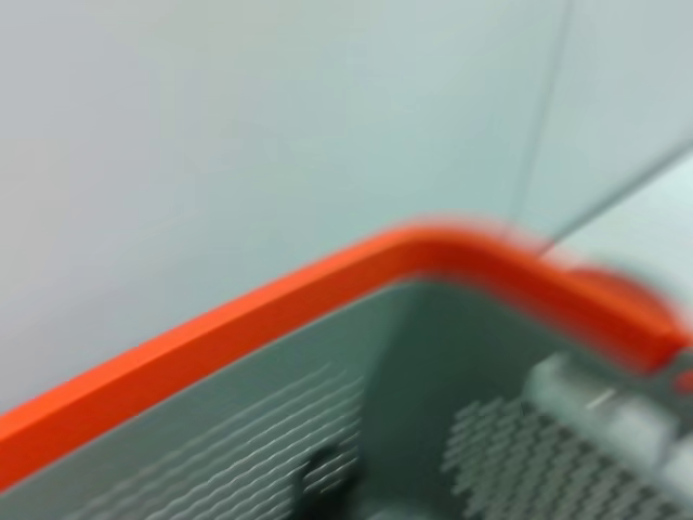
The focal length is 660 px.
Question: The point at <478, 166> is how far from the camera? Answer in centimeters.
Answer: 46.6 centimeters

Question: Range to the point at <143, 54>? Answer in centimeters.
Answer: 25.3 centimeters

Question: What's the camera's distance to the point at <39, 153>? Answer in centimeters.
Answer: 24.7 centimeters

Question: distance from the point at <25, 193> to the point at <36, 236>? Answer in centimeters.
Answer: 2.0 centimeters

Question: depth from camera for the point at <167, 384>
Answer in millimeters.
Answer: 236 millimeters

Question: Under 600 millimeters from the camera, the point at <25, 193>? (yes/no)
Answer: yes

